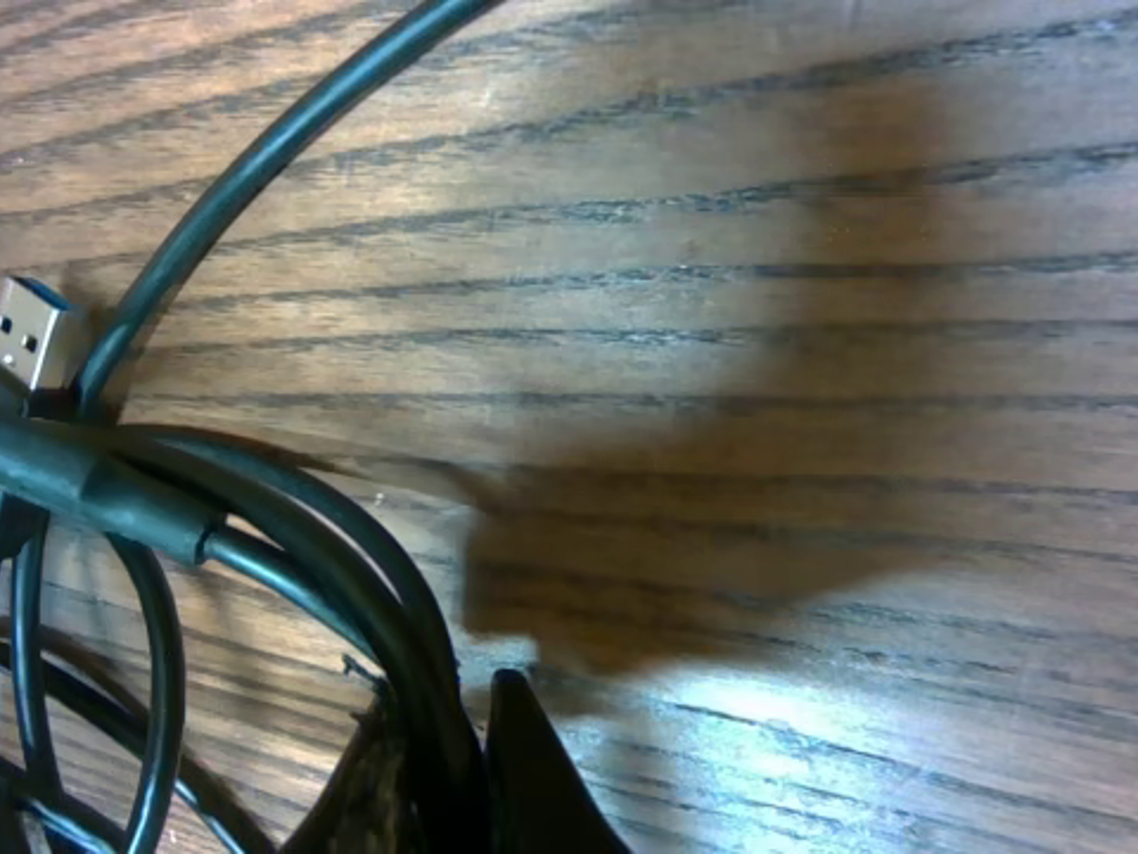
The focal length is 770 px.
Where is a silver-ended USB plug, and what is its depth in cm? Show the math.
Pixel: (41, 340)
Edges: (24, 383), (54, 293)
Span in pixels = sqrt((54 - 24)**2 + (383 - 293)**2) = 95 px
Real span ~ 1.3 cm
Depth = focal length * real span / span in pixels = 770 * 1.3 / 95 = 10.5 cm
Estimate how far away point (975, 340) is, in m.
0.07
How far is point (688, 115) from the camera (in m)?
0.08
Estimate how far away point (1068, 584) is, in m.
0.08
